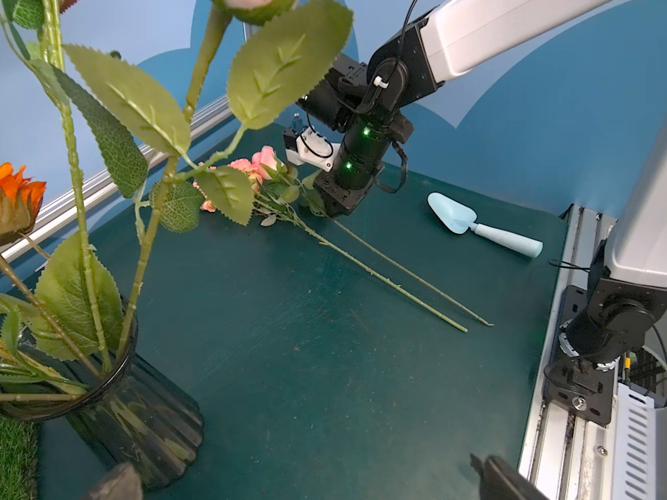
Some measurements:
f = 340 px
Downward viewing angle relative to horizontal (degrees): 47
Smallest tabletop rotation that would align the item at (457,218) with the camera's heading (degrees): 67
